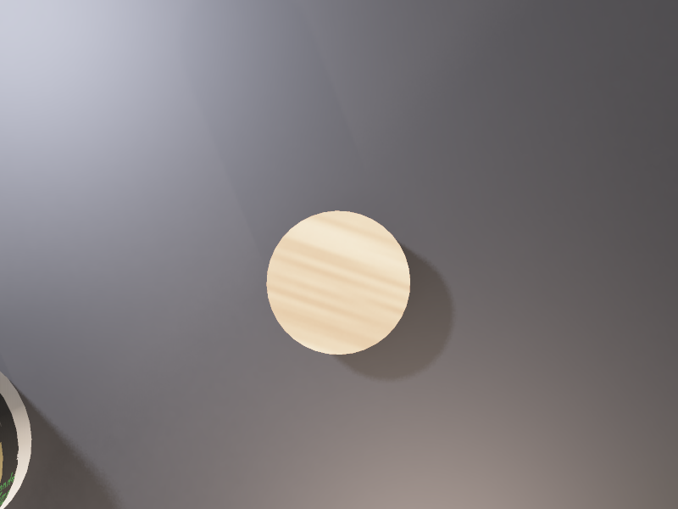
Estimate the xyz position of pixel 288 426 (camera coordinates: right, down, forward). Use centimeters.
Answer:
(-1.6, 5.3, 36.2)

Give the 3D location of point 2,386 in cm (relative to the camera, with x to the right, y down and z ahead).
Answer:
(-10.2, 4.0, 35.2)

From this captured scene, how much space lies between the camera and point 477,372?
0.362m

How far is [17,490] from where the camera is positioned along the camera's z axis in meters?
0.361

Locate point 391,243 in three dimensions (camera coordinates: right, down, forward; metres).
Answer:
(0.014, -0.003, 0.321)

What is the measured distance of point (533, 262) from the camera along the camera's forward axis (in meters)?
0.361

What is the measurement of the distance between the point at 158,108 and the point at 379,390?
11.1 centimetres

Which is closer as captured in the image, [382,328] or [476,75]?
[382,328]

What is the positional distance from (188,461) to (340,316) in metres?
0.078

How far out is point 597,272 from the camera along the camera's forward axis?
36.1 cm

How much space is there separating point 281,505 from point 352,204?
0.096 metres

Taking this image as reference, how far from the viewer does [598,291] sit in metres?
0.361

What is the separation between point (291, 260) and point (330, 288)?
1.3 cm

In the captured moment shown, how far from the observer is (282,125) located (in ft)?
1.184

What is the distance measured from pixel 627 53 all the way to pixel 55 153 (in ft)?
0.590

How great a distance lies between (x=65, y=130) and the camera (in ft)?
1.184

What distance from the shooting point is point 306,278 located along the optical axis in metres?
0.321

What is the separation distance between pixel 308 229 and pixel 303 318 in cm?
2.5

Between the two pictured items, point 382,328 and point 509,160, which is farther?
point 509,160

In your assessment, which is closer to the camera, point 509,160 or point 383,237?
point 383,237

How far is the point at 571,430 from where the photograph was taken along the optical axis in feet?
1.187
